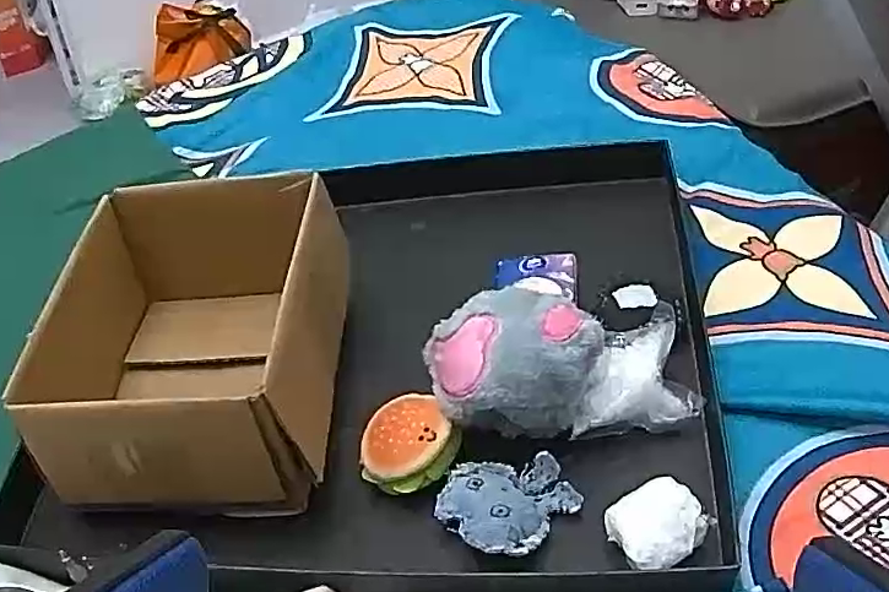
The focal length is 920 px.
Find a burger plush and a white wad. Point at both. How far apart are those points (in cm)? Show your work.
Burger plush: at (408, 444), depth ≈ 45.1 cm
White wad: at (657, 520), depth ≈ 40.8 cm
Difference across the image ≈ 12.1 cm
Depth difference = 45.1 - 40.8 = 4.3 cm
Total distance = sqrt(difference across the image^2 + depth difference^2) = sqrt(12.1^2 + 4.3^2) = 12.8 cm
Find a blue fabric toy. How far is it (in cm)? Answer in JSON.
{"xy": [504, 501], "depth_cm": 43.3}
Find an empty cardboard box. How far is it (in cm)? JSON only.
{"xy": [185, 346], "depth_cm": 54.7}
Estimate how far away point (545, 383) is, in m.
0.438
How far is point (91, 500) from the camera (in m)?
0.443
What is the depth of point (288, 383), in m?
0.427
